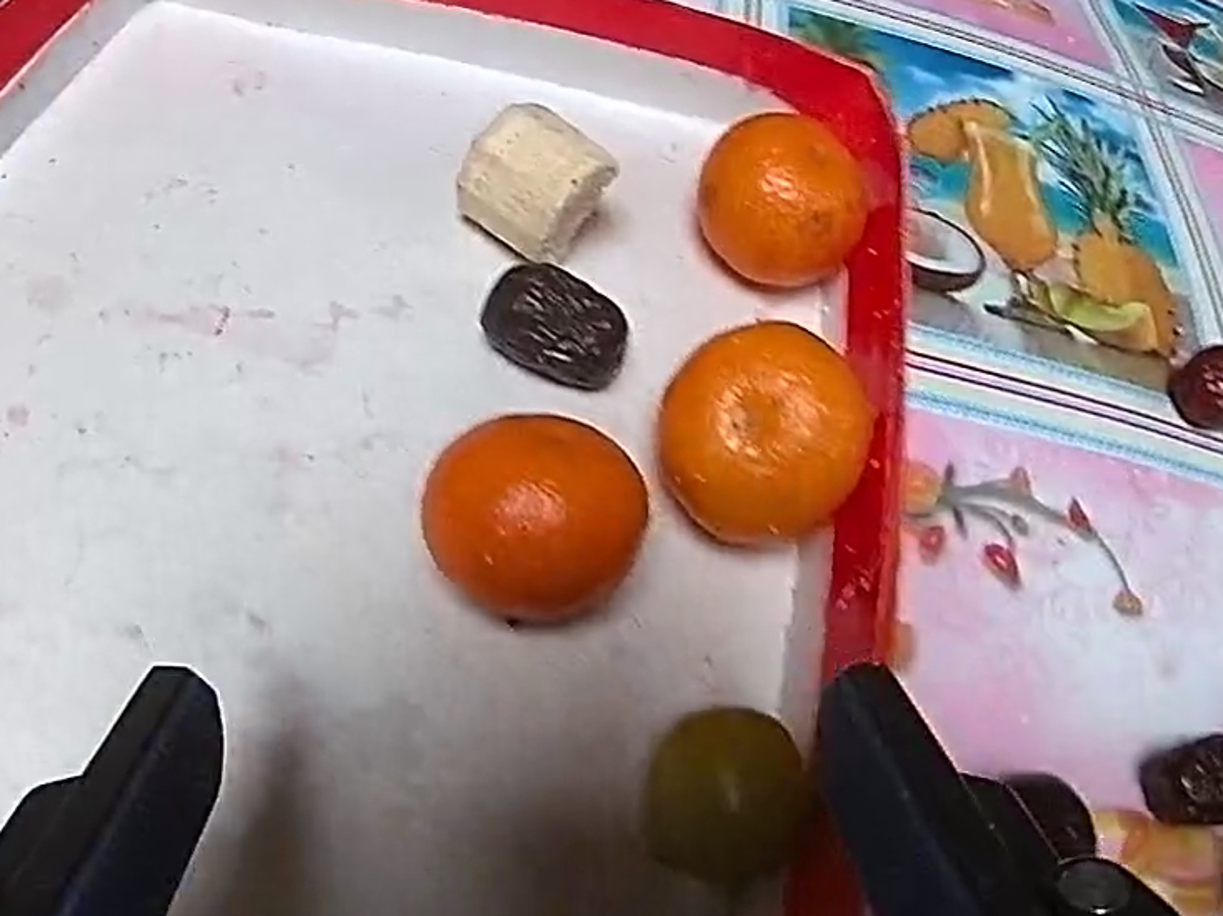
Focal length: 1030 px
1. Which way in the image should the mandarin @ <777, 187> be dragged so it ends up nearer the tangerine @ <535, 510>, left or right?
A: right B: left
B
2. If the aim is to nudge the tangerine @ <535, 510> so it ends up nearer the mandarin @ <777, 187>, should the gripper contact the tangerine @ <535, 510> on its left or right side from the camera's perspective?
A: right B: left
B
